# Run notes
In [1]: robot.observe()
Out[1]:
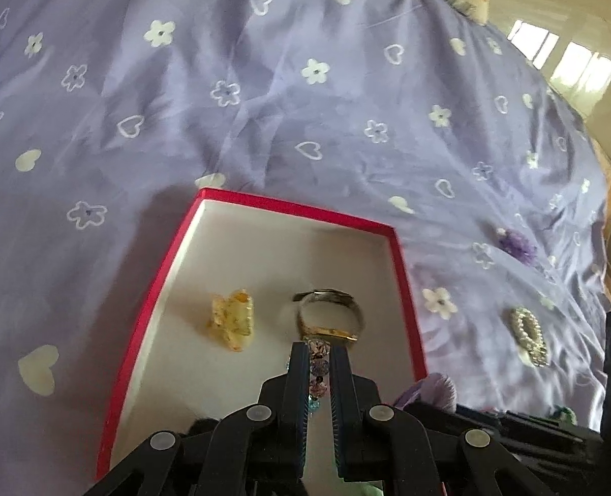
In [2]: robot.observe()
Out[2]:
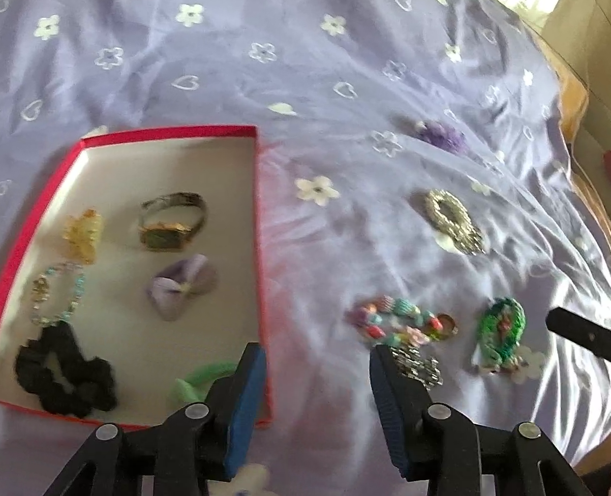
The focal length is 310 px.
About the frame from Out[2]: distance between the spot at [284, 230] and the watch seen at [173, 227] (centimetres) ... 9.3
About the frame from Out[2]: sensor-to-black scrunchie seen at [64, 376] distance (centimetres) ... 13.7
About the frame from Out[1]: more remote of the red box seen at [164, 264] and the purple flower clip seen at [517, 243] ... purple flower clip
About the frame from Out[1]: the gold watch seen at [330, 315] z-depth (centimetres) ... 26.6
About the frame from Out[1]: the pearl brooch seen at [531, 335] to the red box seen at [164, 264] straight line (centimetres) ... 43.4
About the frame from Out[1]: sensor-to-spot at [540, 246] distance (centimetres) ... 57.4
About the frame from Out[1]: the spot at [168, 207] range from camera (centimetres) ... 29.8
